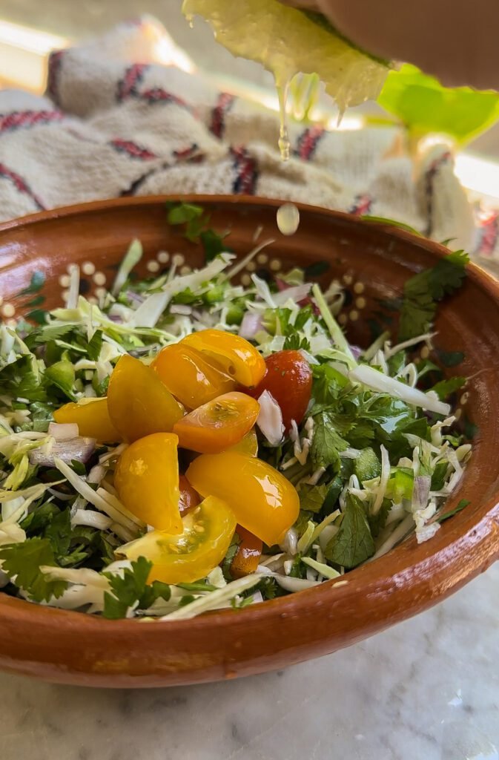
The z-distance from the camera to the sliced red onion at x=64, y=451 is 30cm.
The z-distance from the camera to the green leaf at x=429, y=293 is 35cm.
The z-distance from the camera to the yellow cherry tomato at x=187, y=545 is 27cm.
The z-distance from the camera to the red cherry tomato at x=287, y=384 is 31cm.
The z-distance from the camera to pixel x=78, y=540 is 29cm.
